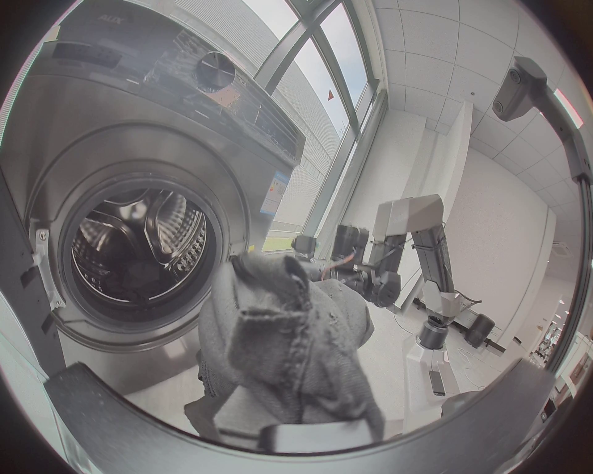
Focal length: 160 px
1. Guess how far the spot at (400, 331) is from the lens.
roughly 1203 millimeters
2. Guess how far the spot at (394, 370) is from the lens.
roughly 730 millimeters
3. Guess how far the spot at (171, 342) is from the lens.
roughly 299 millimeters
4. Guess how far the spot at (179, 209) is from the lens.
roughly 503 millimeters
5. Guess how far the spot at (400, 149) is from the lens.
roughly 1978 millimeters
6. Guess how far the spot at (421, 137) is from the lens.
roughly 1813 millimeters
